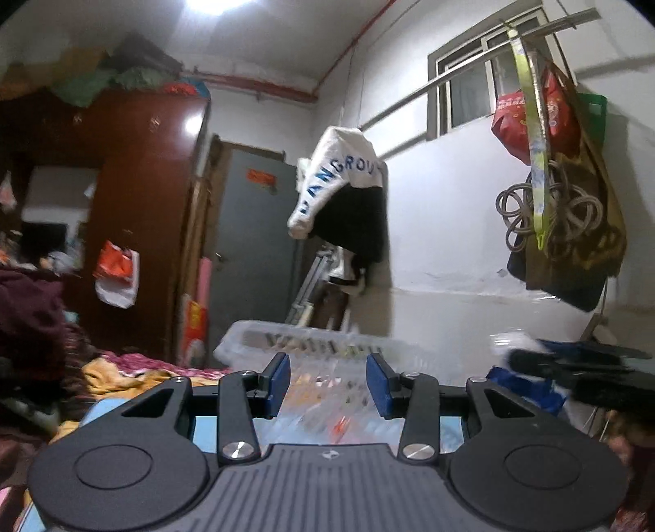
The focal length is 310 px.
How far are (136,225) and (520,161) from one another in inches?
93.80

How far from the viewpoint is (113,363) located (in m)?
0.963

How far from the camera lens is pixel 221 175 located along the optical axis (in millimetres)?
2550

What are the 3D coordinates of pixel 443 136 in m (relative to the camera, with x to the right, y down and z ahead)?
(0.496, -0.656, 1.109)

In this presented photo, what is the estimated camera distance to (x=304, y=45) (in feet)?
7.126

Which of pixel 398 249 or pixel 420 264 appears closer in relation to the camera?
pixel 420 264

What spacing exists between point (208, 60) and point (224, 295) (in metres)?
2.485

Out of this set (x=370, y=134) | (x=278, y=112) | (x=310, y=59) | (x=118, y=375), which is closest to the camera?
(x=118, y=375)

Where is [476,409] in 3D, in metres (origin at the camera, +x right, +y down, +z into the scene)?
(0.043, 0.034, 0.076)

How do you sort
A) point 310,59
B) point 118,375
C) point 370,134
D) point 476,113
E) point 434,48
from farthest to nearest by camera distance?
1. point 310,59
2. point 370,134
3. point 434,48
4. point 476,113
5. point 118,375

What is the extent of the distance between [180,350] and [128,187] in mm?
1379

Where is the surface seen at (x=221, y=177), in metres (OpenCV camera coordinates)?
(-0.971, -1.033, 2.547)

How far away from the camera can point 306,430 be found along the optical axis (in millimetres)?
290

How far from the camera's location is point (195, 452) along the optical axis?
56mm

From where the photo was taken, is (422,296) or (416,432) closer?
(416,432)

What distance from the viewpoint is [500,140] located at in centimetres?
65.3

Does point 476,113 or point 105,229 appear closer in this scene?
point 476,113

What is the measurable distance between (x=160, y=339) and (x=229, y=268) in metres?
0.872

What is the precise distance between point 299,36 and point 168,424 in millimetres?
3065

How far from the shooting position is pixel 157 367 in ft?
3.441

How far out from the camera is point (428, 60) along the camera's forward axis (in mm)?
1189

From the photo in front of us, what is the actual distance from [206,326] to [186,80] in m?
2.340

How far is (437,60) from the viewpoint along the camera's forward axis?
45.67 inches
